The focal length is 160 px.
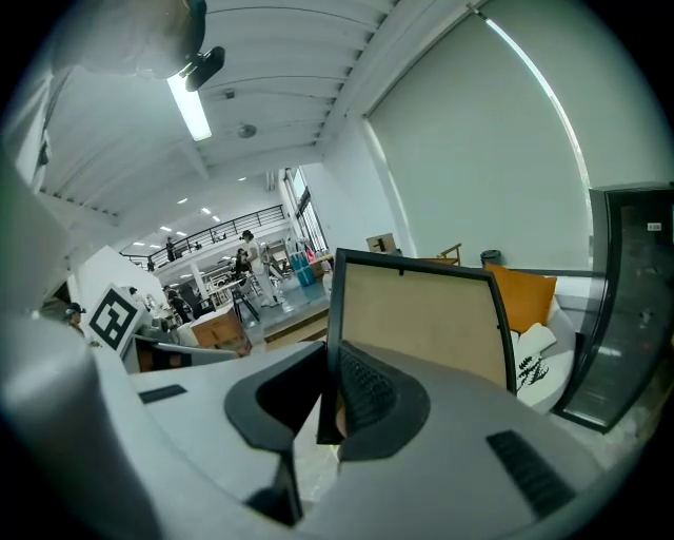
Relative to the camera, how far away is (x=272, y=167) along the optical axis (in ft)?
7.131

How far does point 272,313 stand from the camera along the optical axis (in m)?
2.733

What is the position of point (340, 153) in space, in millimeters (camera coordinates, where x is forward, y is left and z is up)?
(2090, -33, 1670)

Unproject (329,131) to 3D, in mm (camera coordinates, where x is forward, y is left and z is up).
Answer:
(1949, 140, 1990)

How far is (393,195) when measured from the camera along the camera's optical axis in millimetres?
1774

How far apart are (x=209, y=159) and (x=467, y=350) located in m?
2.859

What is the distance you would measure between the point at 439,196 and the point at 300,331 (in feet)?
7.675

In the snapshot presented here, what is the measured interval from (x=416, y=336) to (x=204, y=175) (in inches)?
111.00

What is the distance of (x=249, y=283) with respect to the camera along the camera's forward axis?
2485mm

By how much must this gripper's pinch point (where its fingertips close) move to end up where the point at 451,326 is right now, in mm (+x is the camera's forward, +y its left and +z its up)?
(14, -109, -2)

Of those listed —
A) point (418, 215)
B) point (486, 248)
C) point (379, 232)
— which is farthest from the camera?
point (379, 232)

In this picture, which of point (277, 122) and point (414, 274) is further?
point (277, 122)

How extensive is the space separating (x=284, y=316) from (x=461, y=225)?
2.676 m

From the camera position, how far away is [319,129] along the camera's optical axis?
201.7 centimetres

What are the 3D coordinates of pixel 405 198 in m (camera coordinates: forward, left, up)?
(1.724, -0.800, 0.789)

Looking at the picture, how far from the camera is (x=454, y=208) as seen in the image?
1.267 meters

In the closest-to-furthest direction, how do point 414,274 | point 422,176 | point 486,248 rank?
point 414,274 → point 486,248 → point 422,176

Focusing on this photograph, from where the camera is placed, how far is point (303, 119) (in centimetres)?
169.8

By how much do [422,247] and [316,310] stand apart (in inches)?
68.84

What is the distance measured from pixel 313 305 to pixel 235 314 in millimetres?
1225

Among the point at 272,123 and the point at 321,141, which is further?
the point at 321,141

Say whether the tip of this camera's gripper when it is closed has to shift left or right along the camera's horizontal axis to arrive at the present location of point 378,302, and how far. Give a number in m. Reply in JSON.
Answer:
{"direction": "right", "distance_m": 0.040}

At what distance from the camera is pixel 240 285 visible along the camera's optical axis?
2476 millimetres

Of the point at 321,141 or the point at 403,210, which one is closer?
the point at 403,210

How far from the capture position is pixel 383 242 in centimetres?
200.2

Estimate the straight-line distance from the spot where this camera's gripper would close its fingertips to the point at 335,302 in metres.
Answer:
0.028

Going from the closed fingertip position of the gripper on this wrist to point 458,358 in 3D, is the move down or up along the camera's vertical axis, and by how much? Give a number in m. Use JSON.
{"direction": "down", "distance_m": 0.031}
